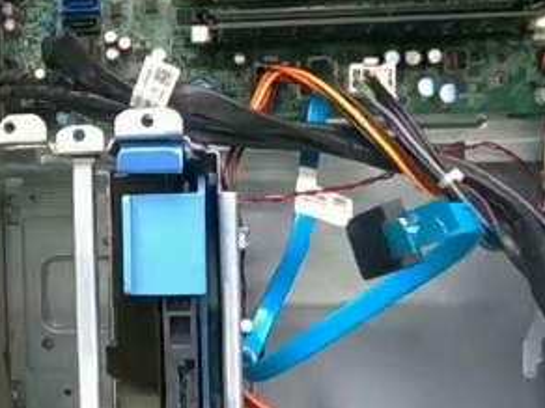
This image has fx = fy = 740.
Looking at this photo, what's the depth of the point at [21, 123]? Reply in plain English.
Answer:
The point at [21, 123] lies at roughly 0.184 metres from the camera.
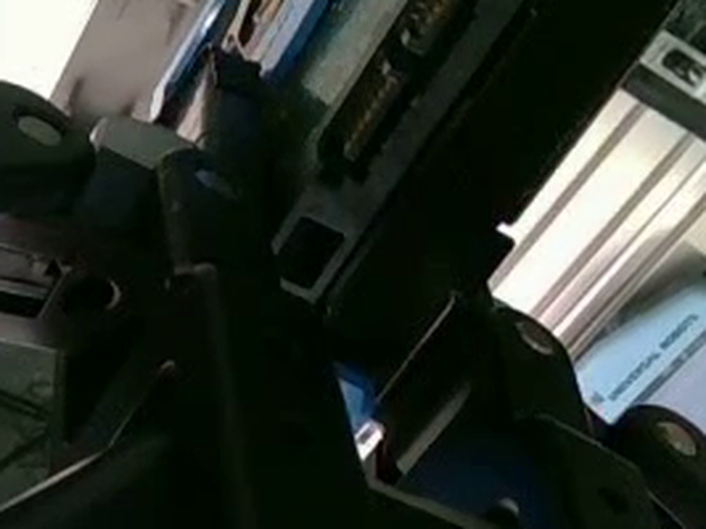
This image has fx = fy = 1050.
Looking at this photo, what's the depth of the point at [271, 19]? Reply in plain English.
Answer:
The point at [271, 19] lies at roughly 0.183 metres from the camera.
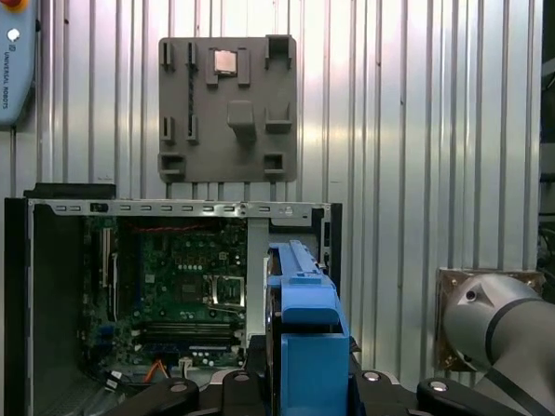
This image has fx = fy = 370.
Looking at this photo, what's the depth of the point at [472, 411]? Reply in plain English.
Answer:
The point at [472, 411] lies at roughly 0.099 metres from the camera.
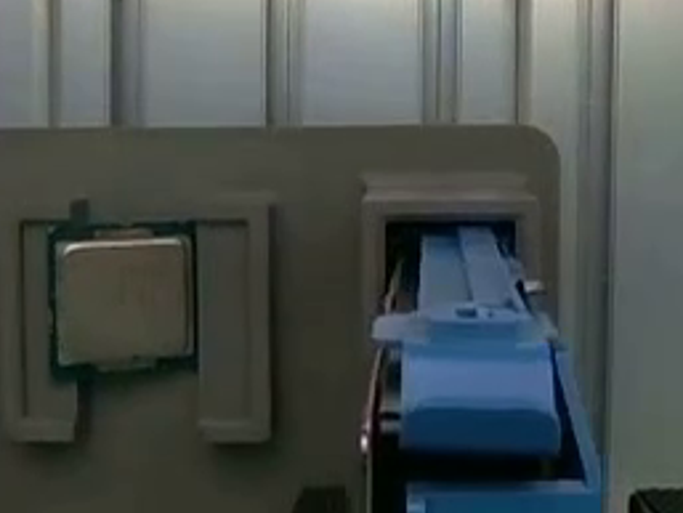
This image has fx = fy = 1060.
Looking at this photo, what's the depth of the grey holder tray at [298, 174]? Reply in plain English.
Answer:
The grey holder tray at [298, 174] lies at roughly 0.262 metres from the camera.
